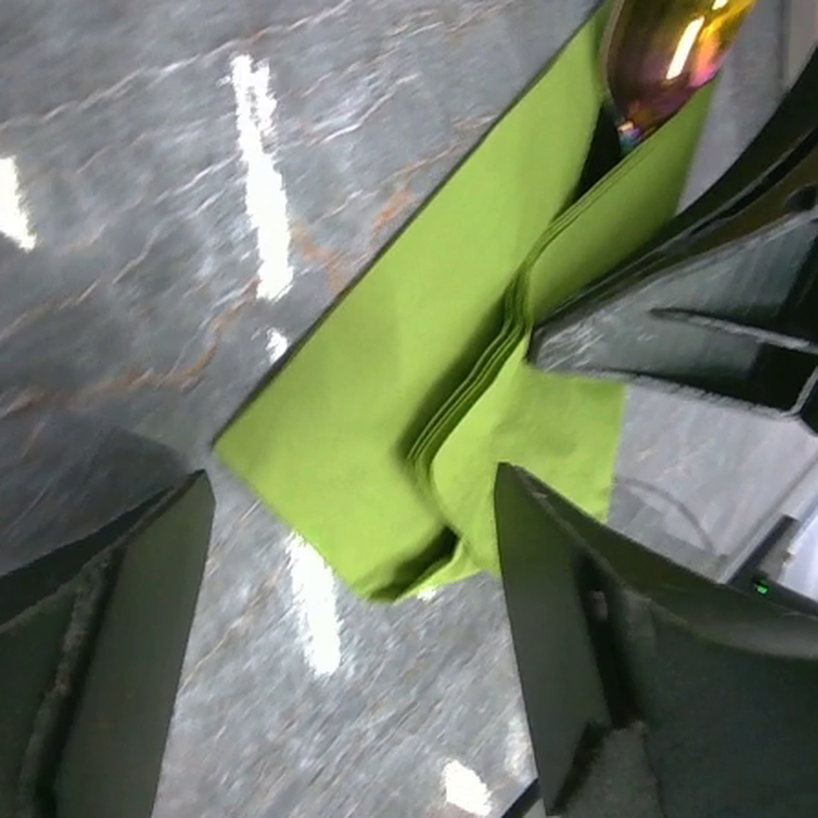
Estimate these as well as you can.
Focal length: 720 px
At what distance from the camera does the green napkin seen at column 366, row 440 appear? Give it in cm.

18.5 centimetres

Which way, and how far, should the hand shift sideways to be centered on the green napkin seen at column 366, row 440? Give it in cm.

0.5 centimetres to the right

